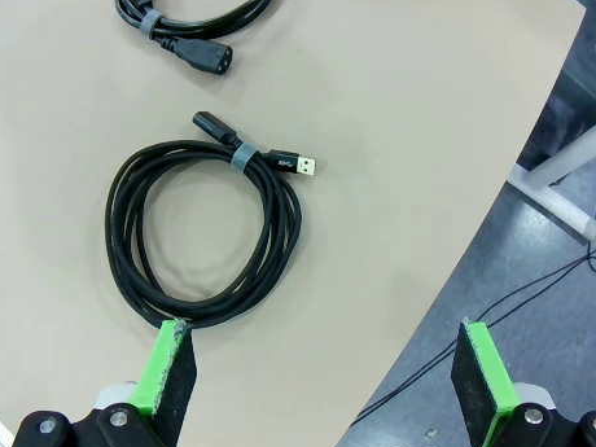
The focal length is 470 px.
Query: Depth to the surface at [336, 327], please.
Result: 31.2 centimeters
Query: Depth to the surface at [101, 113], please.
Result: 34.7 centimeters
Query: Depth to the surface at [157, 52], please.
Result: 35.4 centimeters
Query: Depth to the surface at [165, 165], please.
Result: 32.2 centimeters
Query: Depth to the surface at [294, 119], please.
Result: 33.8 centimeters
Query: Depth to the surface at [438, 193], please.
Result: 32.4 centimeters
